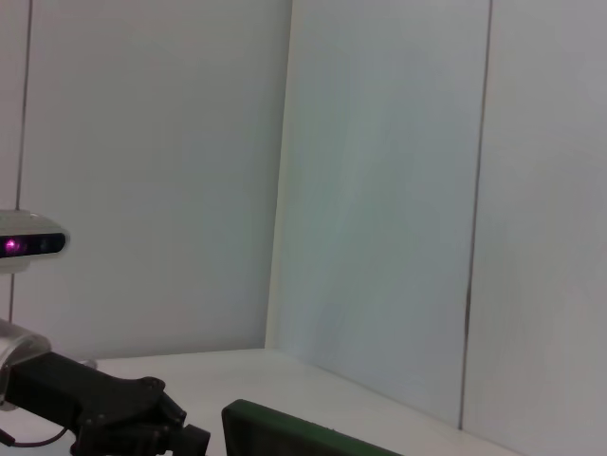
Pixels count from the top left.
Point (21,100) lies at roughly 726 millimetres from the camera.
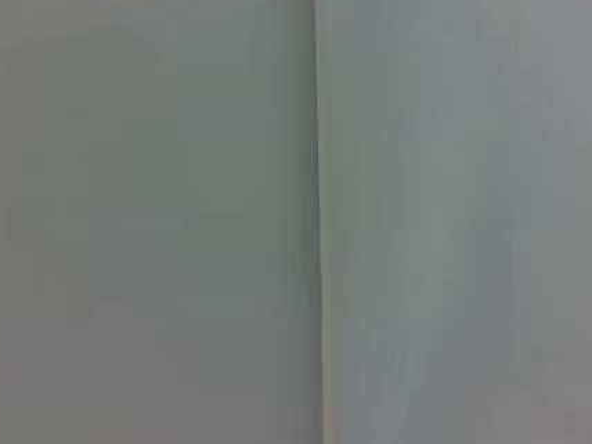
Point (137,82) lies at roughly 800 millimetres from the camera.
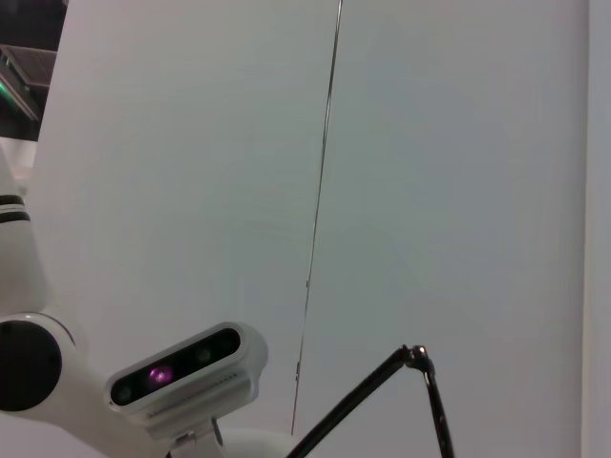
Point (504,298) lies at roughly 779 millimetres from the camera.
